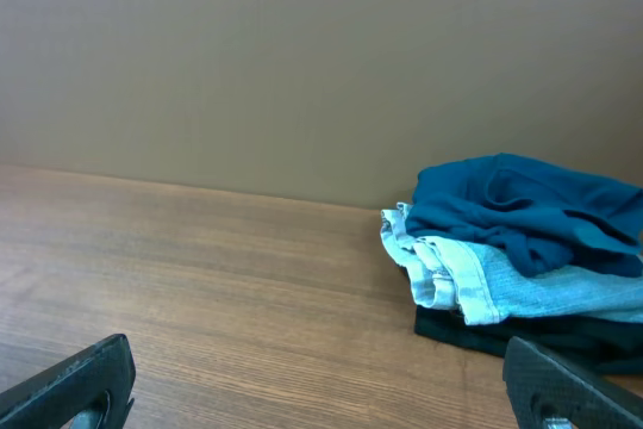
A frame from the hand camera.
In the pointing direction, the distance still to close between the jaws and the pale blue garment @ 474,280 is 0.230m.
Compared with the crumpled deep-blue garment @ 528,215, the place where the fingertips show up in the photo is lower.
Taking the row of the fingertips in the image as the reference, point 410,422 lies below it.
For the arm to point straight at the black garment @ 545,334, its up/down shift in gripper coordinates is 0.172m down.
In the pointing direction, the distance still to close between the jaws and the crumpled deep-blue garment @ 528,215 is 0.270m.
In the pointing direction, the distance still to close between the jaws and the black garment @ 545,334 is 0.200m.
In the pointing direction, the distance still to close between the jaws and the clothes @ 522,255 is 0.240m.
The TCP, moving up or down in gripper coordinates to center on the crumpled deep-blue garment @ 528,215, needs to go 0.086m down.
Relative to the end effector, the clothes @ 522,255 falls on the right.
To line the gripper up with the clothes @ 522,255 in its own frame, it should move 0.180m right and 0.114m down.
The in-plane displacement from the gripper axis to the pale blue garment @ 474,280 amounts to 0.135m right and 0.135m down.
